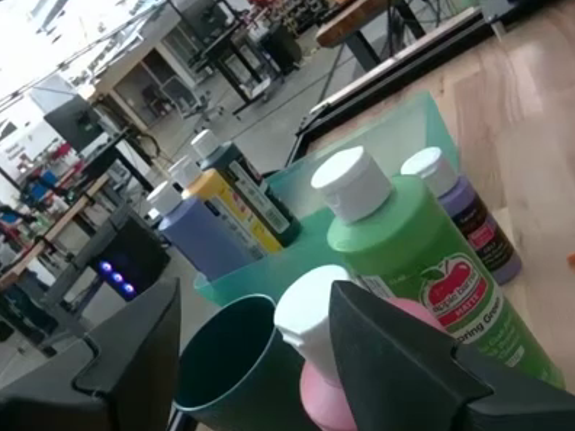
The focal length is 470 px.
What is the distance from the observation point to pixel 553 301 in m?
0.293

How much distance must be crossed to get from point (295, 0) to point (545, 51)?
14.777 feet

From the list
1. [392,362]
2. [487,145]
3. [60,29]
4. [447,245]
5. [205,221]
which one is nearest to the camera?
[392,362]

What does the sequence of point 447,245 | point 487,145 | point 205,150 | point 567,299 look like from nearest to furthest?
1. point 447,245
2. point 567,299
3. point 487,145
4. point 205,150

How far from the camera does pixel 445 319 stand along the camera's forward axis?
210mm

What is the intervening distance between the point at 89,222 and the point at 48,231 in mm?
413

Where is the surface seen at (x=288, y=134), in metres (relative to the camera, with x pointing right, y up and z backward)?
(-0.010, 0.613, -3.610)

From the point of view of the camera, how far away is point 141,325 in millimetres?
77

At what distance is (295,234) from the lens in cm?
53.9

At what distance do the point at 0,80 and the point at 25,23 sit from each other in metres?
0.595

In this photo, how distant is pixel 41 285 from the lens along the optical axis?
9.095ft

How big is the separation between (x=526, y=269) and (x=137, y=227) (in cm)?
331.8

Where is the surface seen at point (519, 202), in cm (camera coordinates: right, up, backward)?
(17.1, 0.9, -38.0)

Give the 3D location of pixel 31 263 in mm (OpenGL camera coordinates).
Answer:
(-1614, -301, -2759)

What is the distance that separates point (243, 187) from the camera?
1.666ft

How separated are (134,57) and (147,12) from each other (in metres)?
0.479

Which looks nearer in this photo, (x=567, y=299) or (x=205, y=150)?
(x=567, y=299)

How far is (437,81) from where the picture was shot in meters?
0.671

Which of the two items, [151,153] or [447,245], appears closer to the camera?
[447,245]

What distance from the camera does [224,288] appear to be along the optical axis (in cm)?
45.3

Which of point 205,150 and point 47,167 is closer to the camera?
point 205,150

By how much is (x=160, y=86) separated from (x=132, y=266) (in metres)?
2.317

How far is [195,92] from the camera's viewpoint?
495.5cm
